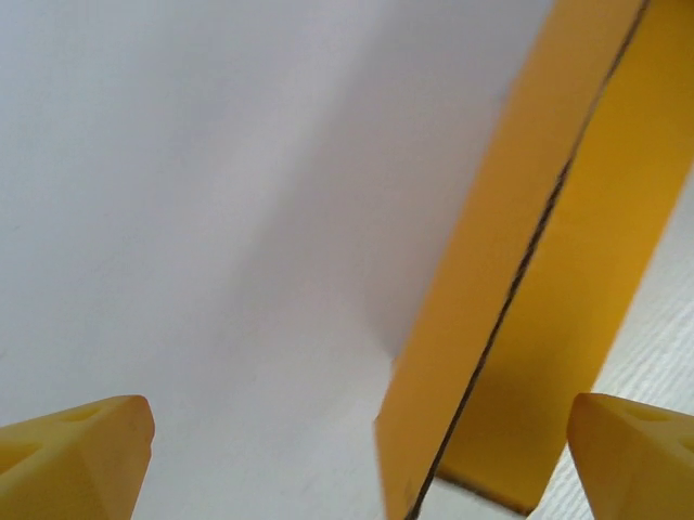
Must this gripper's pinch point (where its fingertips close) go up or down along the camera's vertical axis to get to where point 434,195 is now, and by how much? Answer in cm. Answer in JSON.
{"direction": "up", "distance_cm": 6.8}

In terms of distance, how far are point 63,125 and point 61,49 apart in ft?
0.158

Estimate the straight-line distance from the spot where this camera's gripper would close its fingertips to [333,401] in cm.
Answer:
14.0

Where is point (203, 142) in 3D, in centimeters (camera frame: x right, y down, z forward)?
(-8.1, -6.8, 24.5)

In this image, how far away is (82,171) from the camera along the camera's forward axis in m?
0.261

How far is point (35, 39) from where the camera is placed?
0.883ft

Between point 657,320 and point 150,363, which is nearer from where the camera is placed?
point 657,320

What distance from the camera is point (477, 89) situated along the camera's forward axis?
21.4cm

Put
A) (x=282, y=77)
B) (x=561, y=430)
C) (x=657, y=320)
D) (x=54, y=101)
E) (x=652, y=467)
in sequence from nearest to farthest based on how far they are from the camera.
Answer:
1. (x=652, y=467)
2. (x=561, y=430)
3. (x=657, y=320)
4. (x=282, y=77)
5. (x=54, y=101)

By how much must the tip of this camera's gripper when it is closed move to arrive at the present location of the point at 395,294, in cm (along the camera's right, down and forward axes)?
(2.5, -1.7, 12.7)

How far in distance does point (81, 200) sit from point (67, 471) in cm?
23.6

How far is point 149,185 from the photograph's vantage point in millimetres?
252

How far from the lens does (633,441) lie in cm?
7.2

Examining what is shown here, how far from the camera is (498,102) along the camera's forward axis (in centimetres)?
21.2

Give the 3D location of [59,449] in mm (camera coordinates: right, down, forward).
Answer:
(-46, 31, 69)

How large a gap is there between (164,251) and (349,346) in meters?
0.122

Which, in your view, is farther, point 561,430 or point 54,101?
point 54,101

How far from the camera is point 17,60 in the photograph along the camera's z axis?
272mm

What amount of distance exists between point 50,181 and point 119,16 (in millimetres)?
111

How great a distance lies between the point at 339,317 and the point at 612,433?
157 millimetres

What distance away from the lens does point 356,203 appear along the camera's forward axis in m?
0.226

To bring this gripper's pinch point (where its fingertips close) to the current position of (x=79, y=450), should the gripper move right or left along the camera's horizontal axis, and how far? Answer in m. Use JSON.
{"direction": "left", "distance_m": 0.047}

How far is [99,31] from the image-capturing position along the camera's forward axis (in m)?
0.260

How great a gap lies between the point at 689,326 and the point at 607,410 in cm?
15.6

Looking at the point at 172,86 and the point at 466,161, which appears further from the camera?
the point at 172,86

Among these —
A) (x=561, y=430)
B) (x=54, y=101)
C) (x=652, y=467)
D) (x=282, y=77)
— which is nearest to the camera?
(x=652, y=467)

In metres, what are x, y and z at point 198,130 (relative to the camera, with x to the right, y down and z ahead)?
(-0.084, -0.075, 0.246)
